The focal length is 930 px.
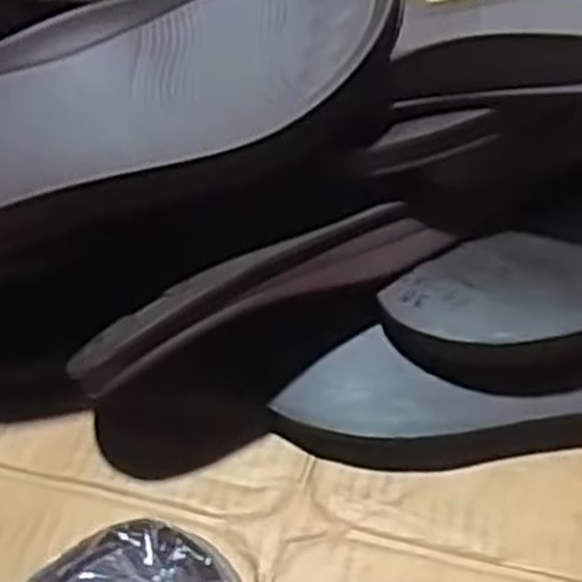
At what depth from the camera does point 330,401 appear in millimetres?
341

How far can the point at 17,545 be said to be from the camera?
32.6 centimetres

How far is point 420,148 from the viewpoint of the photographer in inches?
13.58

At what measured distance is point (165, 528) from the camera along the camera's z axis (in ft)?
0.91

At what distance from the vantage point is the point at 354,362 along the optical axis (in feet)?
1.15

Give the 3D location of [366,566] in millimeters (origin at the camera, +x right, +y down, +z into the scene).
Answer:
(26, 95, 311)

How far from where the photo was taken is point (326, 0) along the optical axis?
0.35m

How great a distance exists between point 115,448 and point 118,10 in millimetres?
161

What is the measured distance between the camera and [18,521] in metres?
0.33

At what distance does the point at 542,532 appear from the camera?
1.039ft

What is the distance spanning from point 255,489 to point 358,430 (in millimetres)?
44

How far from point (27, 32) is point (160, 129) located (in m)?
0.06

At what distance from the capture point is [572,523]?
1.047 ft

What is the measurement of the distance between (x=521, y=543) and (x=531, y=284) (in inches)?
3.74

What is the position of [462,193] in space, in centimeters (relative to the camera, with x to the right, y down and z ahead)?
(6.6, -3.7, 36.2)

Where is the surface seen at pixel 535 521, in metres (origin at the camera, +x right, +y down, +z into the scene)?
(0.087, 0.082, 0.319)
